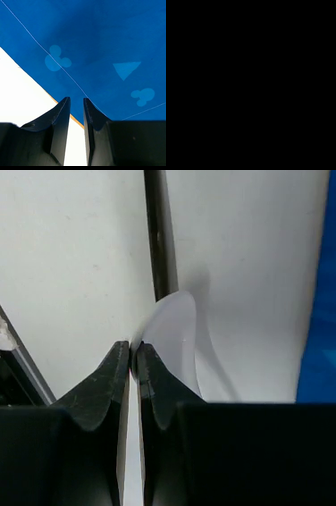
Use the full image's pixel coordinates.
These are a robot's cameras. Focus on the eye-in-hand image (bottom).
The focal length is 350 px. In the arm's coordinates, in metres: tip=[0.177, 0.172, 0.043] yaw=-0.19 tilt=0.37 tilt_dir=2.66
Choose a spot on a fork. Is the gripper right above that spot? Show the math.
Fork: at (158, 222)
Where the gripper would land: (154, 305)
Error right in the image ≈ -0.002 m
Error up in the image ≈ 0.039 m
Image right, in the arm's axes = (cos(yaw), sin(yaw)) = (cos(-0.19), sin(-0.19)) = (0.982, -0.189)
Image up, in the arm's axes = (-sin(yaw), cos(yaw)) = (0.189, 0.982)
Move = error right · image right + error up · image up = -0.002 · (0.982, -0.189) + 0.039 · (0.189, 0.982) = (0.005, 0.039) m
New position = tip + move = (0.177, 0.172) + (0.005, 0.039) = (0.182, 0.211) m
Length of the move = √(0.005² + 0.039²) = 0.039 m
Lined up (within 0.02 m)? 0.039 ≥ 0.02, so no
